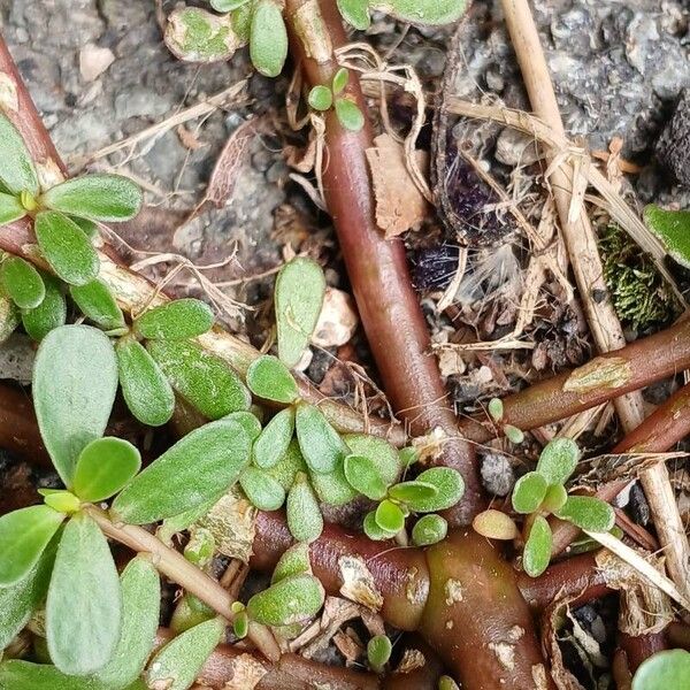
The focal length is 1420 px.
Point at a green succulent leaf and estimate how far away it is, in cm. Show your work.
Location: (73, 392)
Edges: (64, 483), (81, 326)
Size in pixels = sqrt((81 - 64)^2 + (483 - 326)^2) = 158 px
True size ≈ 1.9 cm
Distance from the camera = focal length * true size / size in pixels = 1420 * 1.9 / 158 = 17.1 cm
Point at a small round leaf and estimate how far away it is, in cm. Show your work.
Location: (96, 198)
Edges: (41, 197), (143, 198)
Size in pixels = sqrt((143 - 41)^2 + (198 - 197)^2) = 102 px
True size ≈ 1.3 cm
Distance from the camera = focal length * true size / size in pixels = 1420 * 1.3 / 102 = 18.1 cm
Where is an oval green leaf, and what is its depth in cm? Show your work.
Location: (83, 600)
Edges: (81, 674), (84, 513)
Size in pixels = sqrt((84 - 81)^2 + (674 - 513)^2) = 161 px
True size ≈ 1.9 cm
Distance from the camera = focal length * true size / size in pixels = 1420 * 1.9 / 161 = 16.8 cm
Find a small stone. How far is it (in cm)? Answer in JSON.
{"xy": [335, 320], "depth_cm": 20.2}
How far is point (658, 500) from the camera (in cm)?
19.6
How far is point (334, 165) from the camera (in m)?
0.198
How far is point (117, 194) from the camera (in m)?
0.181
